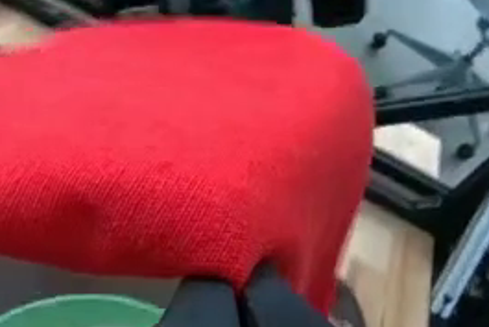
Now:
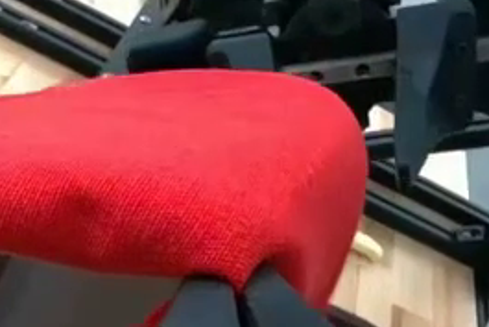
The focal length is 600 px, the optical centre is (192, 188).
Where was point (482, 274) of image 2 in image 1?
[441, 241]
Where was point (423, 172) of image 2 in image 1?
[393, 151]
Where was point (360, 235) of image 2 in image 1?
hidden
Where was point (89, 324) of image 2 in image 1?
hidden
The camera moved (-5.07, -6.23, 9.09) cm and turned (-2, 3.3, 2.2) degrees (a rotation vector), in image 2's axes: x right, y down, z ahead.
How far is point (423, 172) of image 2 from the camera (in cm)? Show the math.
Match in image 1: (393, 151)
Lens distortion: small
With the camera's turn undone = (393, 151) rotated by (2, -3.3, -2.2) degrees = (354, 124)
Parallax in x = 354 − 423 = -69 px
Pixels from centre = 354 − 192 = 162 px
Depth = (focal length × move right − pixels from centre × move ahead) ÷ parallax = (600 × (-5.07) − 162 × 9.09) ÷ (-69) = (-3042 − 1472.58) ÷ (-69) = -4514.58 ÷ (-69) = 65.4 cm
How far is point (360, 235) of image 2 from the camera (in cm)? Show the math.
Match in image 1: hidden, so can't triangulate
Depth ≈ 56.4 cm
